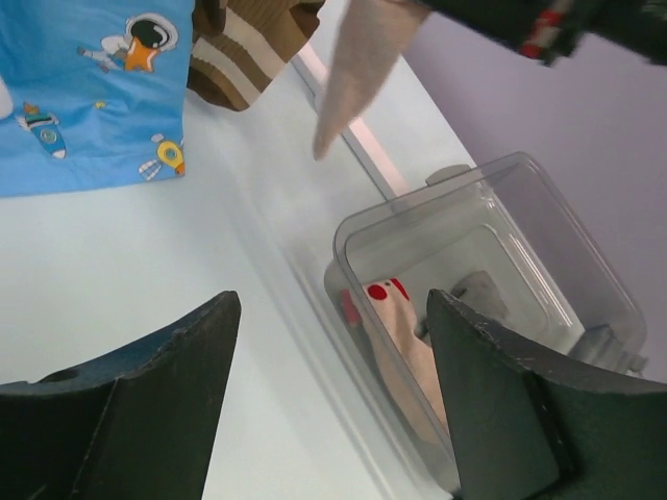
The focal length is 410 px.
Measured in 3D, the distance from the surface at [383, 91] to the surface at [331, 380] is 46.0 centimetres.
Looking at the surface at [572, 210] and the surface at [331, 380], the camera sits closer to the surface at [331, 380].
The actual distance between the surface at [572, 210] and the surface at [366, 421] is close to 43.5 centimetres.
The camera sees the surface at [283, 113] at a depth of 52.4 centimetres.
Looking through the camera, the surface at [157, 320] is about 34.8 centimetres away.
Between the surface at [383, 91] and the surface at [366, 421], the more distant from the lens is the surface at [383, 91].
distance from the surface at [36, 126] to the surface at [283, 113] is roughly 27.4 centimetres
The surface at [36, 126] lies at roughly 33.0 centimetres from the camera.
